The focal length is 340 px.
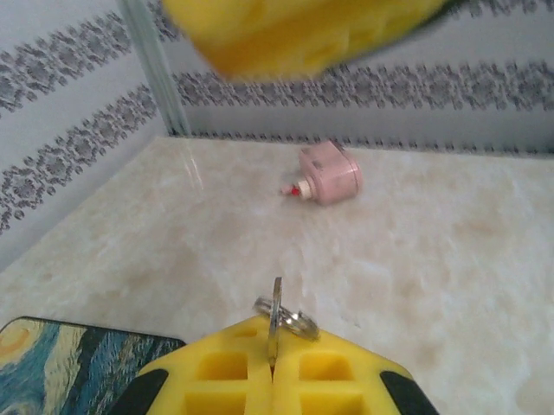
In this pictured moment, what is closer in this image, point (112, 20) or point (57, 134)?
point (57, 134)

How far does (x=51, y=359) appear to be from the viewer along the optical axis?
0.845 feet

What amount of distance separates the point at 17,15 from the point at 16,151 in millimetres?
190

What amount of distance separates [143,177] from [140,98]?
0.634 feet

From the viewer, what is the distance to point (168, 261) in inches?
17.30

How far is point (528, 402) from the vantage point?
10.15 inches

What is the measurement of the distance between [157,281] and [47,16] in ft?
1.446

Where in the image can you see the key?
(276,316)

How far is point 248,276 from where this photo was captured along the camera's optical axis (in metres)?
0.400

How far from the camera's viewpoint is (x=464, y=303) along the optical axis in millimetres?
328

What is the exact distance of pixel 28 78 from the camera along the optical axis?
49.8 centimetres

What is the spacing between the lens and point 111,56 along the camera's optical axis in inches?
24.37

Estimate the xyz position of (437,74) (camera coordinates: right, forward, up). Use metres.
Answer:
(0.257, 0.521, 0.210)

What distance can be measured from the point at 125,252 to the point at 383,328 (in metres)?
0.344

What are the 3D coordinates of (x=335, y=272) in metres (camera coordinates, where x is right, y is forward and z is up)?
(0.072, 0.383, -0.070)

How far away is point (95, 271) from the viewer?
44.7cm

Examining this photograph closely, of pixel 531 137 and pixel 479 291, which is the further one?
pixel 531 137

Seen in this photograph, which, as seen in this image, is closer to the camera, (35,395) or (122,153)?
(35,395)
